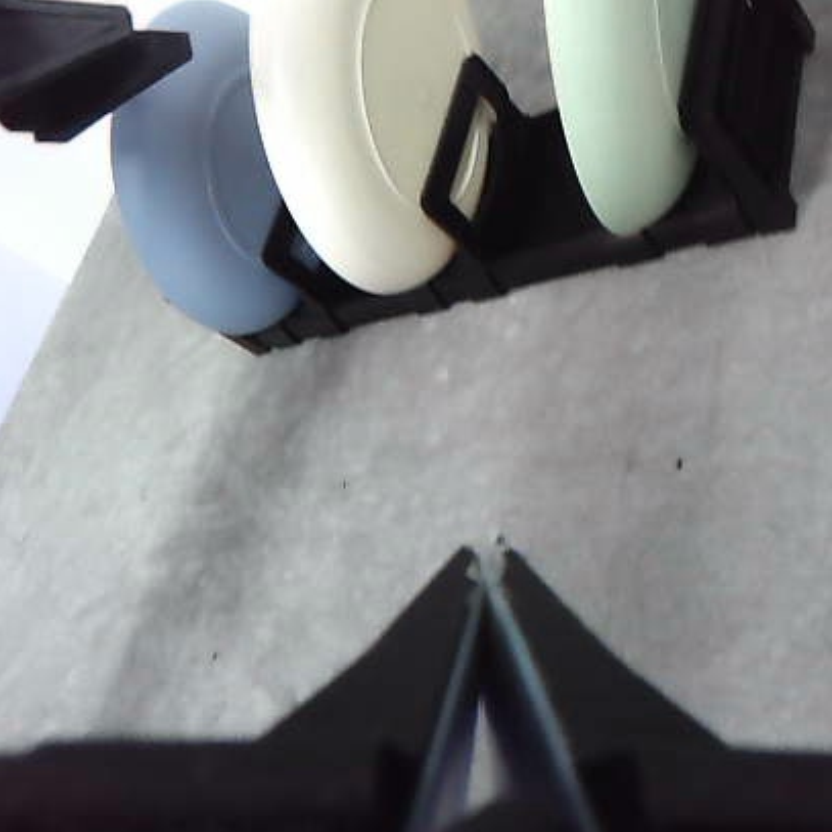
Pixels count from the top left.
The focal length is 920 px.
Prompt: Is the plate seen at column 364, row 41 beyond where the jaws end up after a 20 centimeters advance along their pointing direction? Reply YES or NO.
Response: YES

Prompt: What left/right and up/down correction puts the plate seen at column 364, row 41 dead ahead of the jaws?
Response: It needs 6.1 centimeters left and 6.7 centimeters up.

